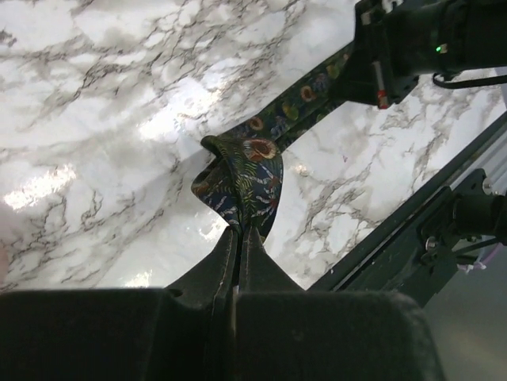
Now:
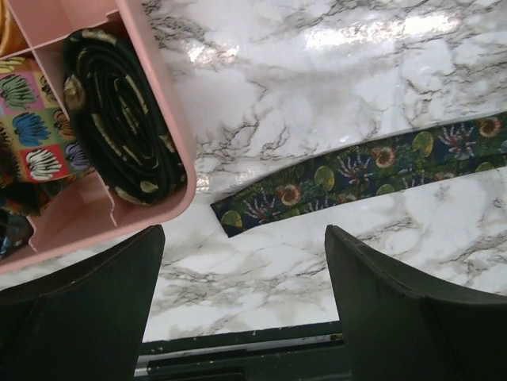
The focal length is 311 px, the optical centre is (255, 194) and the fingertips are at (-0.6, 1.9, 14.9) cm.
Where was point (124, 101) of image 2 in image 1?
out of view
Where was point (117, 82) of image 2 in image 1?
out of view
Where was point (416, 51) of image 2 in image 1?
[174, 91]
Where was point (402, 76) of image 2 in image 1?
[174, 112]
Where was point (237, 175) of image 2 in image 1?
[68, 257]
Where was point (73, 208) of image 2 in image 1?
out of view
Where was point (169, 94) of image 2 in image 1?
out of view
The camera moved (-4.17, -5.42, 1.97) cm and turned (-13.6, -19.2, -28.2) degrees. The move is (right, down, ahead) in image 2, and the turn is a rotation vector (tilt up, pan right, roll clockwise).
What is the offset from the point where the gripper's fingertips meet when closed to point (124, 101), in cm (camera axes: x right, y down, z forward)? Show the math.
In image 1: out of view, so can't triangulate
Depth ≈ 20.5 cm
Right of the camera = (x - centre x) * depth / focal length = (124 - 255) * 20.5 / 311 = -8.6 cm
Down from the camera = (y - centre y) * depth / focal length = (101 - 194) * 20.5 / 311 = -6.1 cm
From the fingertips = (right, down, depth) - fingertips = (-8.6, -6.1, 20.5) - (-0.6, 1.9, 14.9) = (-8.0, -8.0, 5.6) cm
If I closed now, would that point be between the fingertips? no
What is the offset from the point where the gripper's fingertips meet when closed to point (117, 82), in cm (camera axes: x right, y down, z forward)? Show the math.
In image 1: out of view, so can't triangulate
Depth ≈ 19.2 cm
Right of the camera = (x - centre x) * depth / focal length = (117 - 255) * 19.2 / 311 = -8.5 cm
Down from the camera = (y - centre y) * depth / focal length = (82 - 194) * 19.2 / 311 = -6.9 cm
From the fingertips = (right, down, depth) - fingertips = (-8.5, -6.9, 19.2) - (-0.6, 1.9, 14.9) = (-7.9, -8.8, 4.3) cm
If I closed now, would that point be between the fingertips? no
